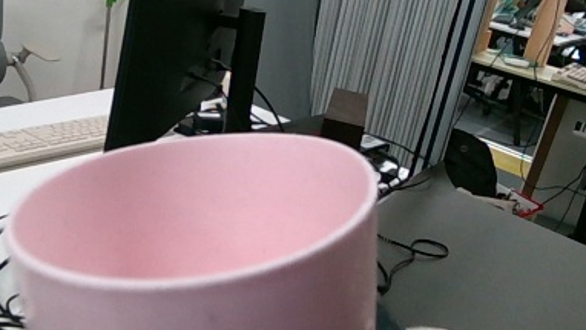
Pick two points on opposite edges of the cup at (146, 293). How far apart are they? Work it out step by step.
True span ≈ 6.1 cm
Opposite edges: (20, 293), (375, 293)
Span in pixels = 375 - 20 = 355 px
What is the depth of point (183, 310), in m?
0.087
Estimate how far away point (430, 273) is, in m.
0.896
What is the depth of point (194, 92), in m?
0.948
